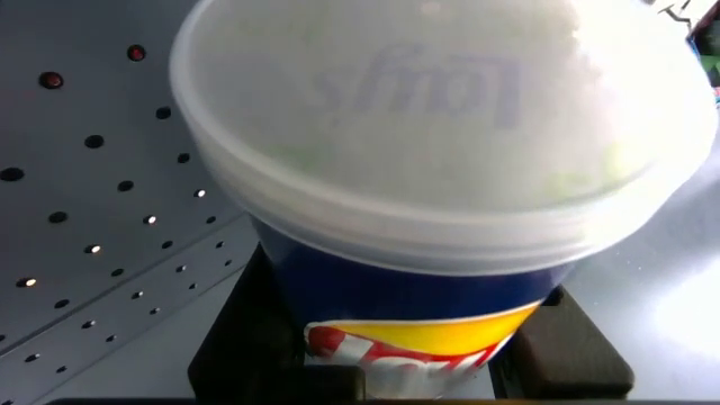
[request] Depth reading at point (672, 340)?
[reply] 23.4 centimetres
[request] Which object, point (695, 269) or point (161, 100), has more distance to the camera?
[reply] Point (695, 269)
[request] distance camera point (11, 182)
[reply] 12.8 centimetres
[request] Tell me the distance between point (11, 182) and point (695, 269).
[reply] 39.9 centimetres
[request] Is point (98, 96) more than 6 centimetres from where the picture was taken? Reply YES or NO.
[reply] YES
